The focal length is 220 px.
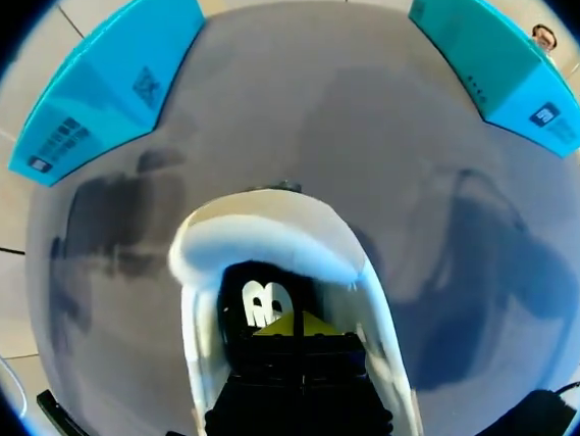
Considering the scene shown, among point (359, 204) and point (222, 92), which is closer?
point (359, 204)

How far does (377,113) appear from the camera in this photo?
0.588 ft

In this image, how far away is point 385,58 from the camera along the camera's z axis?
20.0 cm

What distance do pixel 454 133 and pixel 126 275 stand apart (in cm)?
37.3

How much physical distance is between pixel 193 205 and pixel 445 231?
220 millimetres

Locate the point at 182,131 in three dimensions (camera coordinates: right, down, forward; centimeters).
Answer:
(-11.3, -9.3, 19.4)

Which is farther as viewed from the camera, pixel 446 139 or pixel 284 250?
pixel 446 139

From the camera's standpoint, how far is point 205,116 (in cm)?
19.5

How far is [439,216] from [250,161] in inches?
6.70

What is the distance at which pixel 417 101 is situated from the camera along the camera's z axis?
7.13 inches

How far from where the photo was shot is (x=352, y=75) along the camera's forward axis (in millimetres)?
194

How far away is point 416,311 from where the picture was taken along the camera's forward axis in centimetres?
13.7

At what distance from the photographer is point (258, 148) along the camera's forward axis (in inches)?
7.06

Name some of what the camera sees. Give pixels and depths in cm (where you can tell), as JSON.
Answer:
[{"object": "dark insole", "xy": [257, 302], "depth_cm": 10.7}, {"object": "shoe", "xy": [204, 289]}]

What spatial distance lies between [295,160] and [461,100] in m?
0.241

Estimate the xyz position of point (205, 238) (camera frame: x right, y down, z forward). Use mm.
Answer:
(-20, 5, 48)

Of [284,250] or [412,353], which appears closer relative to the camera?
[284,250]

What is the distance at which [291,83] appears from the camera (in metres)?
0.196
